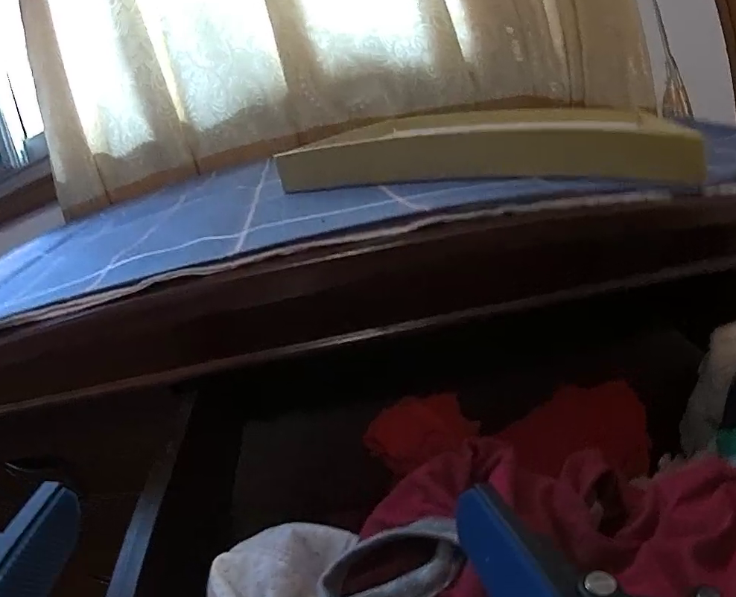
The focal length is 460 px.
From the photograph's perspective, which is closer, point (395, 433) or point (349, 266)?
point (349, 266)

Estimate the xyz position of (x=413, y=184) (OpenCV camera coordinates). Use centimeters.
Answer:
(3.2, -7.6, 29.7)

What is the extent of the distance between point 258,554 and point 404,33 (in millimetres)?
756

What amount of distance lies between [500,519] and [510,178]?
0.23 metres

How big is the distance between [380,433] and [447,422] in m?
0.04

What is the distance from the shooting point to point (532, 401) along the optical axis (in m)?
0.31

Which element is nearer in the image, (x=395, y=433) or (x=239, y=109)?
(x=395, y=433)

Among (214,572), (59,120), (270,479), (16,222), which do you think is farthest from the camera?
(16,222)

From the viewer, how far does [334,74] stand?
68.7 cm

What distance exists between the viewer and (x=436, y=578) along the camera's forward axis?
0.11 meters

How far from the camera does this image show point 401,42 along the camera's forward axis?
2.212 feet

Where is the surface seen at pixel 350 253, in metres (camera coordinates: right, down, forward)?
(-0.007, -0.020, 0.201)

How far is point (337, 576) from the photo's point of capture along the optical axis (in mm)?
118

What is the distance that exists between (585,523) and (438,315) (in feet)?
0.42

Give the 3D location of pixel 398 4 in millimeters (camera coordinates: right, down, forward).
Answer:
(78, -484, 640)

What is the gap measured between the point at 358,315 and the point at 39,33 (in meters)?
0.79

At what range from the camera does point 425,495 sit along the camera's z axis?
14.3 centimetres

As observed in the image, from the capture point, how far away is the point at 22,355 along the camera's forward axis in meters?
0.19

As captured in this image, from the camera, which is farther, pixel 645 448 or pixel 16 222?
pixel 16 222

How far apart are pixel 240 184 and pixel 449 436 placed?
352 millimetres

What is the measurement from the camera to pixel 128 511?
29.5cm

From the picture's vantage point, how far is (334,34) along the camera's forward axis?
0.66 m

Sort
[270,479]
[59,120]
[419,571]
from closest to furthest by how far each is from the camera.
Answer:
1. [419,571]
2. [270,479]
3. [59,120]
